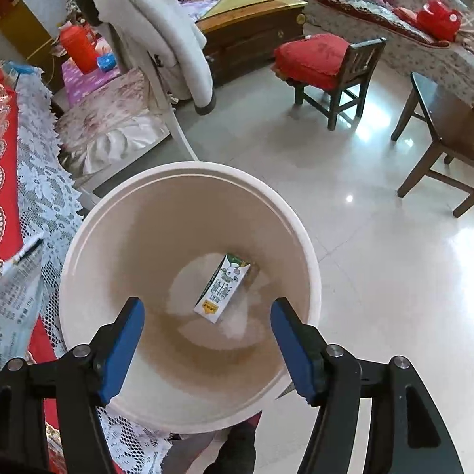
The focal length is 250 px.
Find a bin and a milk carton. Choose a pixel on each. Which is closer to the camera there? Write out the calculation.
Bin: at (301, 244), depth ≈ 19.1 cm
Milk carton: at (222, 289), depth ≈ 40.6 cm
Compare the depths: 19.1 < 40.6
Closer: bin
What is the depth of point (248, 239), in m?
0.340
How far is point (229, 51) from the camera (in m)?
1.052
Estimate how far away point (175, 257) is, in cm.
42.4
